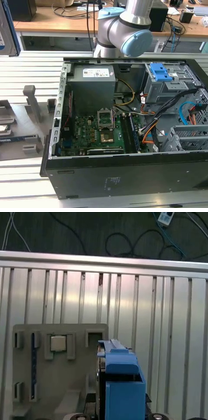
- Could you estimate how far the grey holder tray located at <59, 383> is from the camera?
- Roughly 464 mm from the viewpoint.
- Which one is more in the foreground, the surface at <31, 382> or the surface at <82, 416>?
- The closer one is the surface at <82, 416>.
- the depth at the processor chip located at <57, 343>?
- Roughly 460 mm.
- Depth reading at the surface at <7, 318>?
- I'd say 482 mm.
